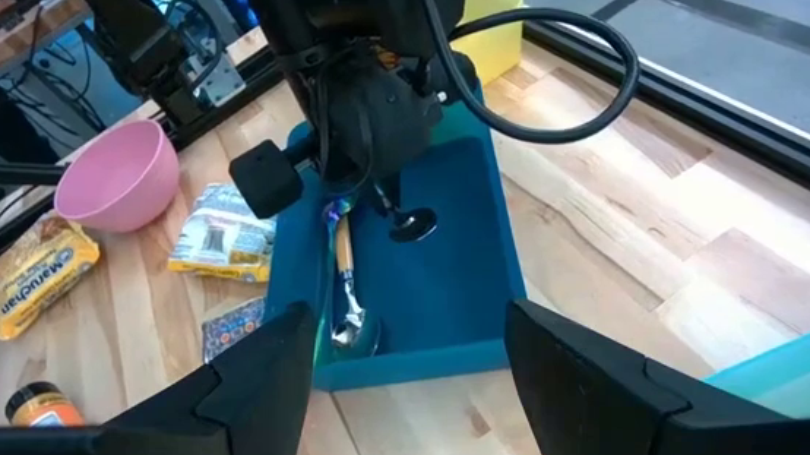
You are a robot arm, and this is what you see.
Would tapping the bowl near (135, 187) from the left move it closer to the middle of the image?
yes
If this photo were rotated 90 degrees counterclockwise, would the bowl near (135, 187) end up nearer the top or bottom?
bottom
